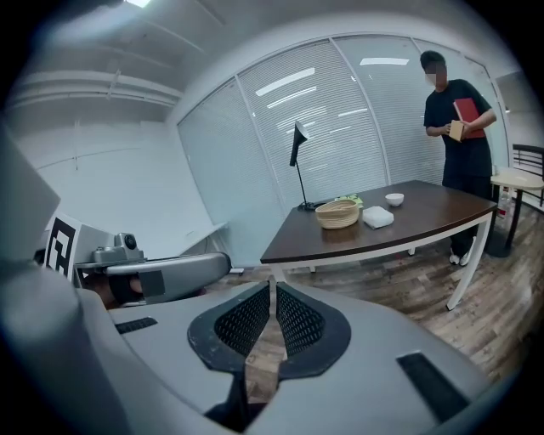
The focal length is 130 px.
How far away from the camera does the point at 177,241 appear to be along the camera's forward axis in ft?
4.303

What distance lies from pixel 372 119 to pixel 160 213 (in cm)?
234.4

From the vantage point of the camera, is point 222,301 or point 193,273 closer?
point 222,301

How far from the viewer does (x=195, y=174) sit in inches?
60.54

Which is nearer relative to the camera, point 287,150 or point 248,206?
point 287,150

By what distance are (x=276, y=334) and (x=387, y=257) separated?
51.01 inches

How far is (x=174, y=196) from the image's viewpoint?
1.358 metres

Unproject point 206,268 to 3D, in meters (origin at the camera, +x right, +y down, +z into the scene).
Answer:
(-0.058, 0.043, 0.100)

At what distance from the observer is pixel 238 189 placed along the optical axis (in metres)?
1.433

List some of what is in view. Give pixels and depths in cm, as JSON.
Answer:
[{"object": "black desk lamp", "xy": [295, 151], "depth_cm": 85.9}]

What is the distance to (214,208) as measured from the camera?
5.370 feet

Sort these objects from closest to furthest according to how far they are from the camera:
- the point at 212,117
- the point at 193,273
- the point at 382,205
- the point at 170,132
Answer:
the point at 193,273 < the point at 382,205 < the point at 212,117 < the point at 170,132

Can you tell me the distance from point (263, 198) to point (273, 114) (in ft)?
2.835

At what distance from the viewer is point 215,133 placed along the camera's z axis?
126.8 cm

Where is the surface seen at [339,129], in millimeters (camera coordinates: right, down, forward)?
(585, -778, 919)

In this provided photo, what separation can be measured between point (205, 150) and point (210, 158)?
0.132 metres

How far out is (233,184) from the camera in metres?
1.433

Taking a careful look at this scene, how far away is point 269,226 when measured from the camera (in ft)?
4.849
